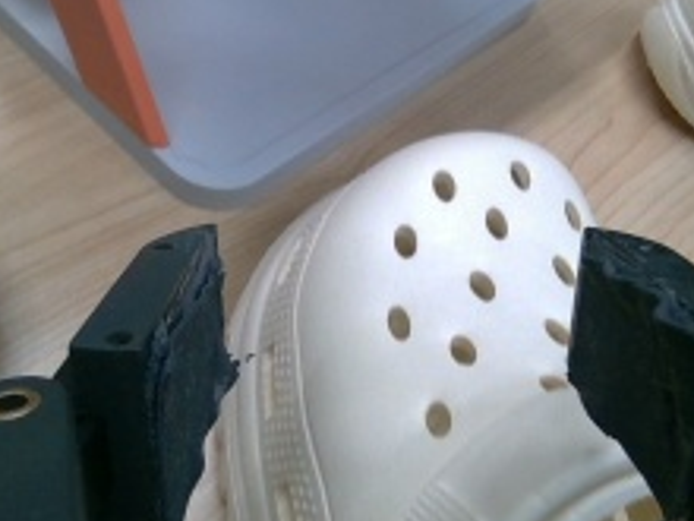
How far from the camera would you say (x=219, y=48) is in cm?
27.1

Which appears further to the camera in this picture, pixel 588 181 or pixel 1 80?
pixel 588 181

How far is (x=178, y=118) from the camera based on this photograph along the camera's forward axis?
0.244 m

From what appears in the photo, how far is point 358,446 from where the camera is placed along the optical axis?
13.9 cm

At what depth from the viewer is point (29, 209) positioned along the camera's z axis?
0.218 m

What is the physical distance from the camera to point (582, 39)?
0.364m

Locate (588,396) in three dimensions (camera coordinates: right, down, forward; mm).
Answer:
(35, 20, 99)

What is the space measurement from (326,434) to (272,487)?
1.9 cm

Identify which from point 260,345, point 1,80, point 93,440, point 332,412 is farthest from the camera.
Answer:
point 1,80

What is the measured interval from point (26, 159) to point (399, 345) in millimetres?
151

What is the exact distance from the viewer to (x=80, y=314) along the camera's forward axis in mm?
204

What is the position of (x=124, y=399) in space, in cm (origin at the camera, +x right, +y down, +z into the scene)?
(-2.4, 1.5, 7.2)

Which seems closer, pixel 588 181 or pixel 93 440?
pixel 93 440

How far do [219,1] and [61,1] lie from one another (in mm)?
83

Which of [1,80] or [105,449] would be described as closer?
[105,449]

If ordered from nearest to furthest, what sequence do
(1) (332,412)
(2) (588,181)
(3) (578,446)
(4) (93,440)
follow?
1. (4) (93,440)
2. (3) (578,446)
3. (1) (332,412)
4. (2) (588,181)

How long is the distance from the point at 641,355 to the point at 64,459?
6.8 centimetres

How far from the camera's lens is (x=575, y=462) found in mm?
101

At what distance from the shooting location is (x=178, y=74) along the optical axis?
0.257 m

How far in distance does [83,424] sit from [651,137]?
0.324 meters

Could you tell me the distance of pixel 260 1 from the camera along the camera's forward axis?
11.57 inches

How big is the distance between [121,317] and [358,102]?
21.3cm

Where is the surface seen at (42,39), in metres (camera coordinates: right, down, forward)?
(-0.110, -0.079, 0.244)
